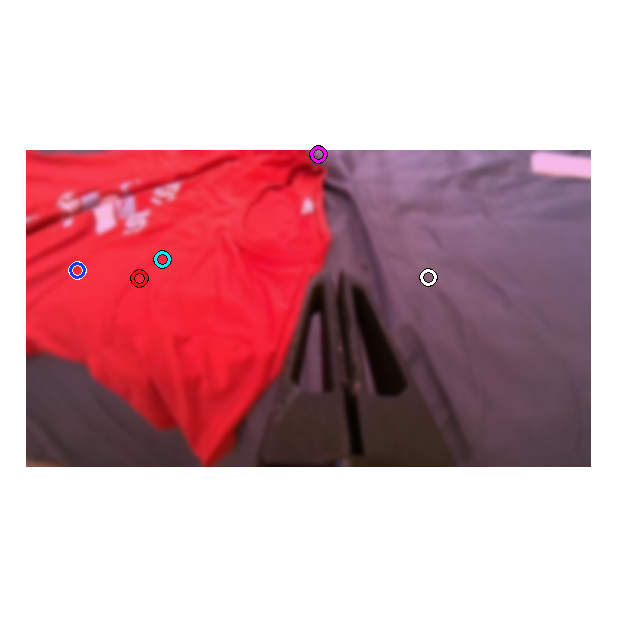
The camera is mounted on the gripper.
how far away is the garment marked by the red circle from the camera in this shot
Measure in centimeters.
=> 33.9
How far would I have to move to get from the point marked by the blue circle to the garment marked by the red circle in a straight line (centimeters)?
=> 7.1
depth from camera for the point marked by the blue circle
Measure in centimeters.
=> 35.3
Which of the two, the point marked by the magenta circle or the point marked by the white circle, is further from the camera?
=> point marked by the magenta circle
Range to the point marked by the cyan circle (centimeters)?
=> 35.5
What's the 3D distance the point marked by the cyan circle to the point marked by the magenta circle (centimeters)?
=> 29.0
